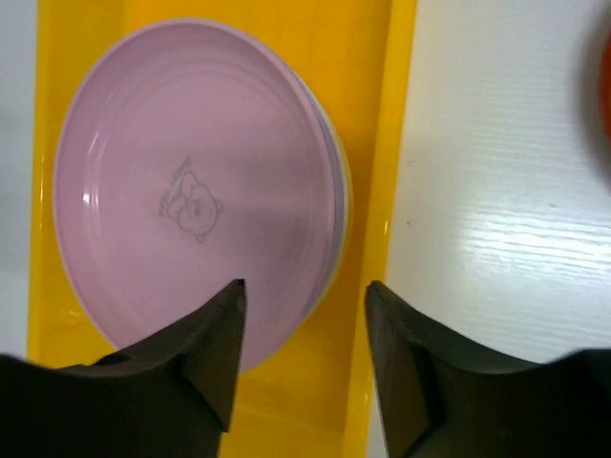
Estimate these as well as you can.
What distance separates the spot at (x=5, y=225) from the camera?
Around 35.5 cm.
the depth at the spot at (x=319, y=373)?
That's 26.4 cm.
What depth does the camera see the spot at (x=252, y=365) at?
20.0 cm from the camera.
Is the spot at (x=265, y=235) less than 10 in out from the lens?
yes
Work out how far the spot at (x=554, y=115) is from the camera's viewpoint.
About 21.5 cm from the camera.
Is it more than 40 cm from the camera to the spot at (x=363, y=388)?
no
